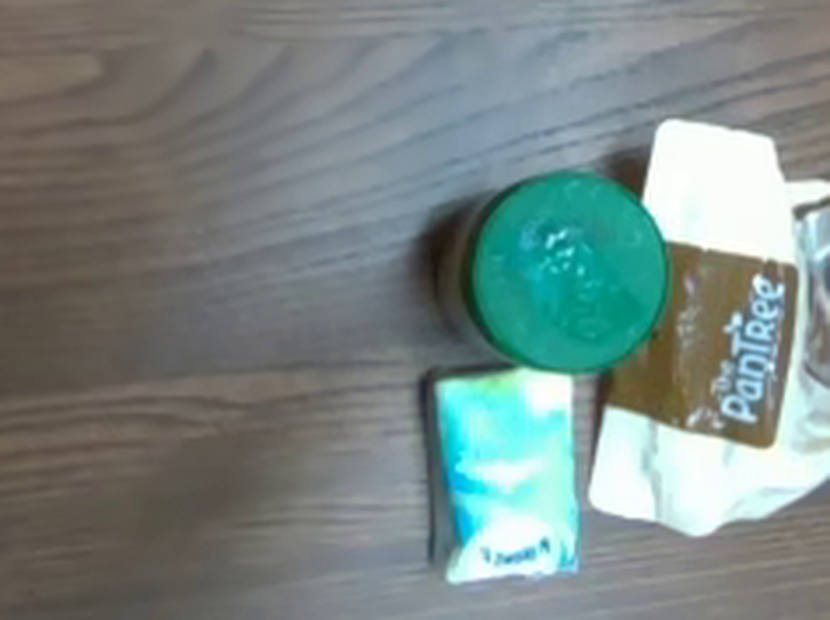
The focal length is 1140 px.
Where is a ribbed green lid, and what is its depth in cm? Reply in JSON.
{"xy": [565, 253], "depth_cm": 37.0}
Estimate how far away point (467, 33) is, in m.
0.458
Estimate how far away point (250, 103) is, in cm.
43.7
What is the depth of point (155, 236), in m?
0.425
